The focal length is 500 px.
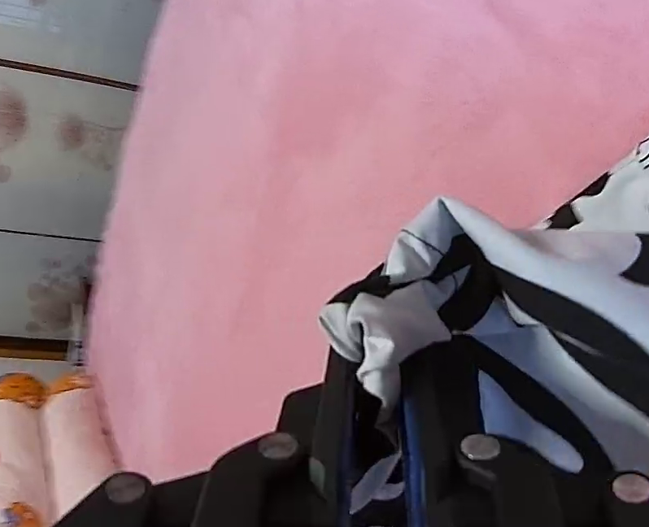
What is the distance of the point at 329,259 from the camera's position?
42.5 cm

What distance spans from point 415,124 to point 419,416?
0.954 feet

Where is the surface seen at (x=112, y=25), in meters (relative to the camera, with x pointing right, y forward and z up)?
(-0.837, 1.638, 0.882)

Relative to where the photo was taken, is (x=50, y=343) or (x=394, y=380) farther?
(x=50, y=343)

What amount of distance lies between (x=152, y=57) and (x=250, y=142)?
737mm

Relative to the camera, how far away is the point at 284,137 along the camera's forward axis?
50.7 centimetres

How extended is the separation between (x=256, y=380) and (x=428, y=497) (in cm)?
47.8

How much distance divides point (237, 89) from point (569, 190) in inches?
19.58

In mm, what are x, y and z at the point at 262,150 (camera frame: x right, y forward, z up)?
(-71, 546, 124)

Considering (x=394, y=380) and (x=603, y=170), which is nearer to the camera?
(x=394, y=380)

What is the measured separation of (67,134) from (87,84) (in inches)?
8.76

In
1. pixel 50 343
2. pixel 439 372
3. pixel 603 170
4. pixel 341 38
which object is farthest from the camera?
pixel 50 343

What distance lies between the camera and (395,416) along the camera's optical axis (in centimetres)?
9.5

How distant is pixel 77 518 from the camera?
5.9 cm

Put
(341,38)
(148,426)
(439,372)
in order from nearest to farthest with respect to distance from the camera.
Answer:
(439,372)
(341,38)
(148,426)

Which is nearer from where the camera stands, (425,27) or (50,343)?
(425,27)

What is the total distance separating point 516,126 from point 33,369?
2.481 metres

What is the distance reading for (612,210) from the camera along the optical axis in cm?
20.0

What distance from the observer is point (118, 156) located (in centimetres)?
195.6

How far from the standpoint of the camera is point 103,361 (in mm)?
1325

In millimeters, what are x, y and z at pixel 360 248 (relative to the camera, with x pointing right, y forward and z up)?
(28, 389, 12)

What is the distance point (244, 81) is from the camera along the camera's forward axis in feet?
2.004

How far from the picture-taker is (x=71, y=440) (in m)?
1.219
